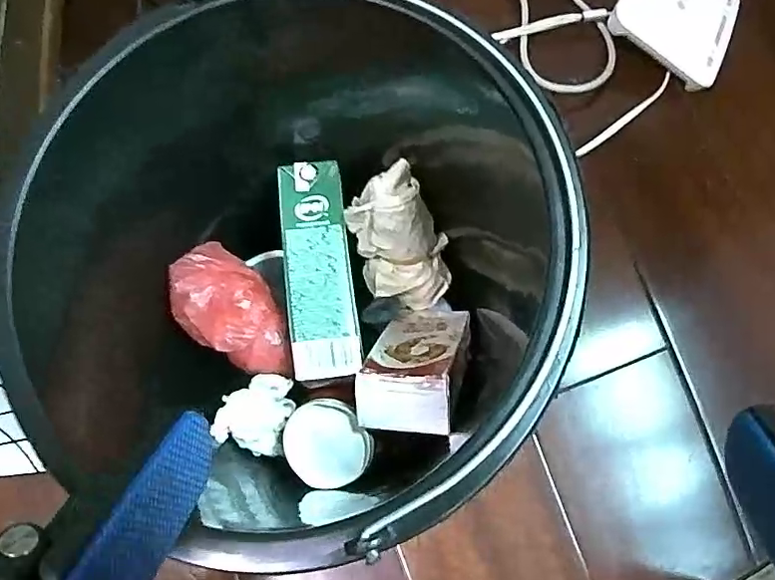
Q1. To group a napkin with the black round bin at x=562, y=184, which side of the photo, right or left, should it be placed on?
A1. Right

Q2. In a left-to-right scan of the image, is the white router met after or before the midpoint?
A2. After

Q3. Which half of the frame is the better place to drop a tool that must not touch the white router, right or left?
A3. Left

Q4. If rows were numbered upward starting from the bottom edge, which of the white cup or the crumpled brown paper wad would be in a higher-numbered row?
A4. The crumpled brown paper wad

